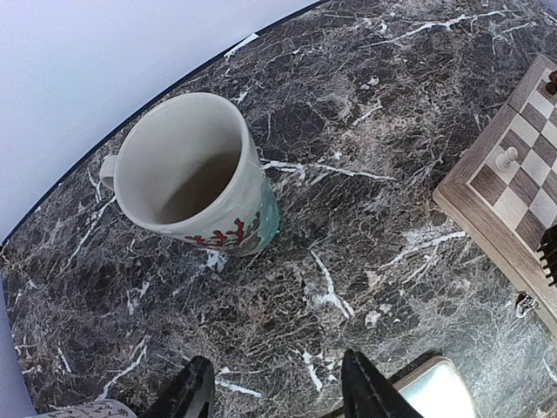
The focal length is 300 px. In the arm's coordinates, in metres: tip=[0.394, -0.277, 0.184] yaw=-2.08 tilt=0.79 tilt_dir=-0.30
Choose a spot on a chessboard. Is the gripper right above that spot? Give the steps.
Chessboard: at (506, 208)
Spot straight below the gripper: (315, 335)
Offset right in the image ≈ 0.186 m
Offset up in the image ≈ 0.092 m
Image right, in the arm's axes = (cos(yaw), sin(yaw)) = (cos(-2.08), sin(-2.08)) = (-0.487, -0.873)
Image up, in the arm's axes = (-sin(yaw), cos(yaw)) = (0.873, -0.487)
Move = offset right × image right + offset up × image up = 0.186 × (-0.487, -0.873) + 0.092 × (0.873, -0.487) = (-0.010, -0.207) m
Goal = tip + move = (0.394, -0.277) + (-0.010, -0.207) = (0.384, -0.484) m
Distance to move = √((-0.010)² + (-0.207)²) = 0.207 m
Lined up (within 0.02 m)? 0.207 ≥ 0.02, so no
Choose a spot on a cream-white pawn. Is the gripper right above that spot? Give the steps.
Cream-white pawn: at (503, 160)
Spot straight below the gripper: (315, 335)
Offset right in the image ≈ 0.190 m
Offset up in the image ≈ 0.134 m
Image right, in the arm's axes = (cos(yaw), sin(yaw)) = (cos(-2.08), sin(-2.08)) = (-0.487, -0.873)
Image up, in the arm's axes = (-sin(yaw), cos(yaw)) = (0.873, -0.487)
Move = offset right × image right + offset up × image up = 0.190 × (-0.487, -0.873) + 0.134 × (0.873, -0.487) = (0.024, -0.231) m
Goal = tip + move = (0.394, -0.277) + (0.024, -0.231) = (0.418, -0.508) m
Distance to move = √(0.024² + (-0.231)²) = 0.232 m
Lined up (within 0.02 m)? 0.232 ≥ 0.02, so no
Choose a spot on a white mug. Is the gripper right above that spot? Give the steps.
White mug: at (186, 178)
Spot straight below the gripper: (315, 335)
Offset right in the image ≈ -0.095 m
Offset up in the image ≈ 0.130 m
Image right, in the arm's axes = (cos(yaw), sin(yaw)) = (cos(-2.08), sin(-2.08)) = (-0.487, -0.873)
Image up, in the arm's axes = (-sin(yaw), cos(yaw)) = (0.873, -0.487)
Move = offset right × image right + offset up × image up = -0.095 × (-0.487, -0.873) + 0.130 × (0.873, -0.487) = (0.160, 0.020) m
Goal = tip + move = (0.394, -0.277) + (0.160, 0.020) = (0.554, -0.257) m
Distance to move = √(0.160² + 0.020²) = 0.161 m
Lined up (within 0.02 m)? 0.161 ≥ 0.02, so no
